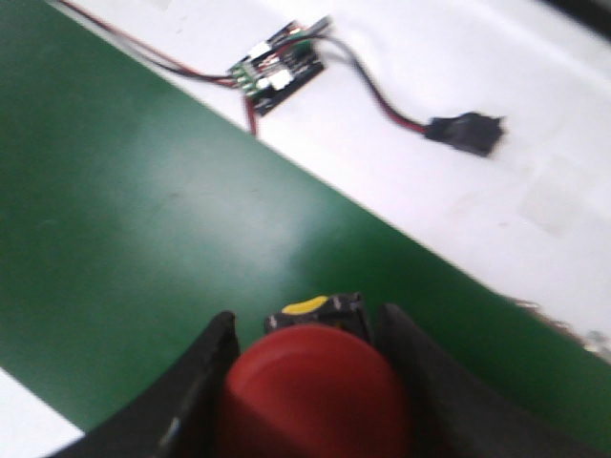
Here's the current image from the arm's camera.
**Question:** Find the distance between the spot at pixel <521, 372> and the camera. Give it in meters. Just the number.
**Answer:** 0.193

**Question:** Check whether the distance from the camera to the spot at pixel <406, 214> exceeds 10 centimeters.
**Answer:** yes

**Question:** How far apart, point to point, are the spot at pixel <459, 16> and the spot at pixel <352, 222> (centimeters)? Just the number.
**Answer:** 15.8

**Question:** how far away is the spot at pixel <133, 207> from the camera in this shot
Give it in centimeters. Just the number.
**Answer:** 21.2

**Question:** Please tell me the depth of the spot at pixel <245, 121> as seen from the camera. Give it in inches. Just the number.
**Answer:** 11.1

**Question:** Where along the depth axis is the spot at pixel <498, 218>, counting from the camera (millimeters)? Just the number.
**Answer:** 267

